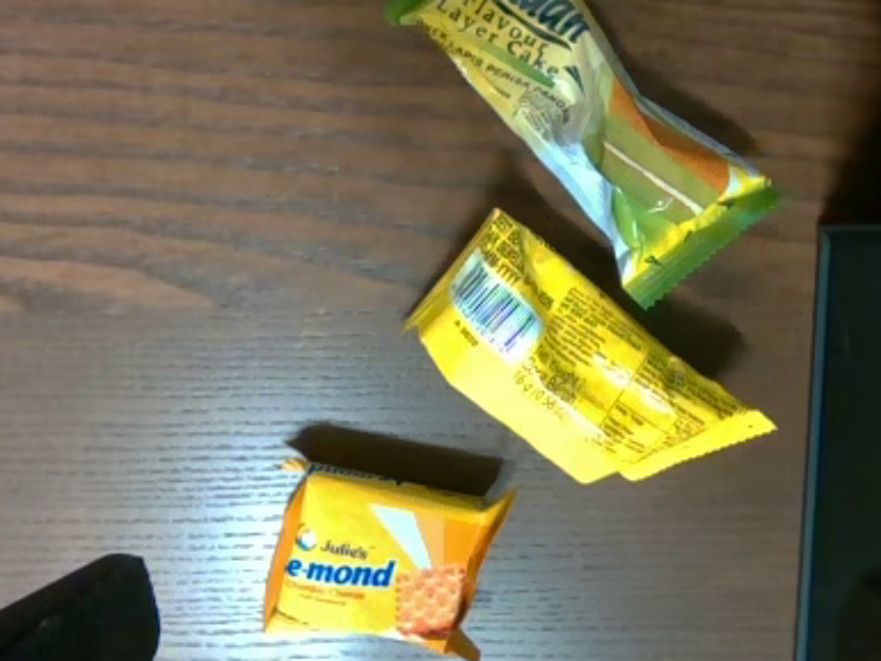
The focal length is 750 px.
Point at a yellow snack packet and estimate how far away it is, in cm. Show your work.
Position in the image: (538, 348)
Edge pixels: (447, 273), (682, 459)
Apparent span = sqrt((682 - 447)^2 + (459 - 273)^2) = 300 px
Real span ≈ 9.4 cm
Distance from the camera = focal length * real span / apparent span = 750 * 9.4 / 300 = 23.5 cm
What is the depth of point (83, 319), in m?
0.23
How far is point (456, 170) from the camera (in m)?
0.24
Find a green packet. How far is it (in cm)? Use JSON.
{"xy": [664, 188], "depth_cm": 21.1}
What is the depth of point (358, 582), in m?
0.23
